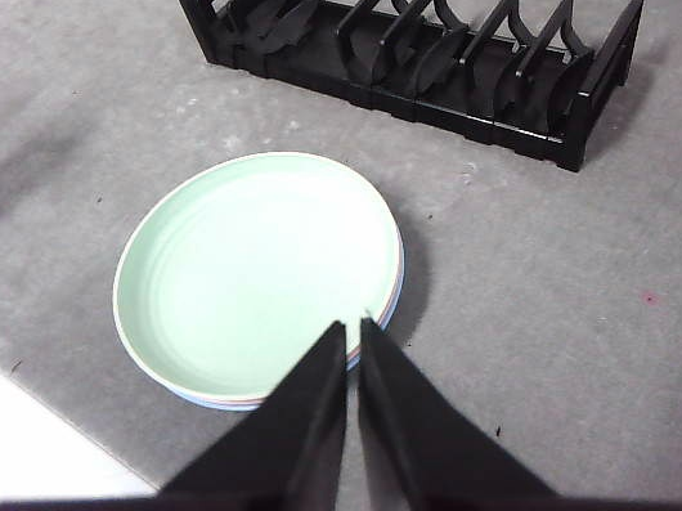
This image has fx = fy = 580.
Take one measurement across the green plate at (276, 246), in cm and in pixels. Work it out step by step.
Physical size ≈ 20.2 cm
Opposite edges: (121, 336), (392, 217)
Size in the image = sqrt((392 - 121)^2 + (336 - 217)^2) = 296 px
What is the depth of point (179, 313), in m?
0.422
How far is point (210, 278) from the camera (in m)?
0.438
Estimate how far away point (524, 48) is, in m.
0.513
